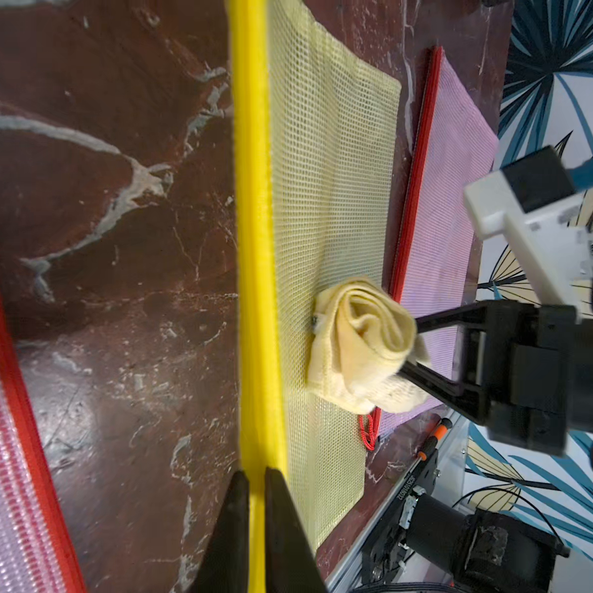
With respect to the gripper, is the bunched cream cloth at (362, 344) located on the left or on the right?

right

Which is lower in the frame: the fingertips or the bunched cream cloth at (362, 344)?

the fingertips

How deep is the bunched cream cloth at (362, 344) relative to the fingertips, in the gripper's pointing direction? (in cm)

9.5 centimetres

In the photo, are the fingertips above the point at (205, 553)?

yes

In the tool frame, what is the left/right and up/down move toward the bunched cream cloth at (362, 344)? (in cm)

6.1 centimetres right, then 2.1 centimetres down

